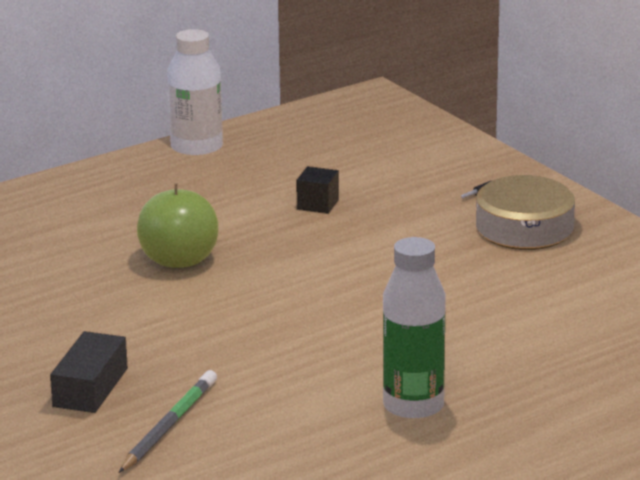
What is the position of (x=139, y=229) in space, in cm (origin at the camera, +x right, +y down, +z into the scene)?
(-15.1, -0.9, 192.7)

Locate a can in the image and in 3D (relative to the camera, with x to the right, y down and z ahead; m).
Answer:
(525, 212), at (0.175, -0.023, 1.953)

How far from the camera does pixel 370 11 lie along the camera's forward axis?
5.071 m

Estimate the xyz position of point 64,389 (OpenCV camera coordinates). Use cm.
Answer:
(-19.3, 11.3, 173.3)

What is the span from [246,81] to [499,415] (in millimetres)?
848

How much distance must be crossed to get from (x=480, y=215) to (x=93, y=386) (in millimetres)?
421

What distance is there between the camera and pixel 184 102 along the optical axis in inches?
83.76

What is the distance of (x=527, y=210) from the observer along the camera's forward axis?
1.956 m

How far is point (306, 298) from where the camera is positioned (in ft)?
6.215

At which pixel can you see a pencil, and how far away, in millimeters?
[169, 420], 1708 millimeters

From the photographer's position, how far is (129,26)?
7.792ft

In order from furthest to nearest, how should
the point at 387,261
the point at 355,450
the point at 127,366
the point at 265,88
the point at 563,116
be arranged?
the point at 265,88 → the point at 563,116 → the point at 387,261 → the point at 127,366 → the point at 355,450

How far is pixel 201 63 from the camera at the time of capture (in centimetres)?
211.8

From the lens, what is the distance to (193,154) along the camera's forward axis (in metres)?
2.150

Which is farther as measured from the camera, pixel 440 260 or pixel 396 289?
pixel 440 260

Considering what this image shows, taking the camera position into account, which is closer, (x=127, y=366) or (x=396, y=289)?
(x=396, y=289)

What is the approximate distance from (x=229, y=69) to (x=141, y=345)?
0.696 meters

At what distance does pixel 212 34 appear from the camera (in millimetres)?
2438

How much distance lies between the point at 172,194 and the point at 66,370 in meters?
0.245
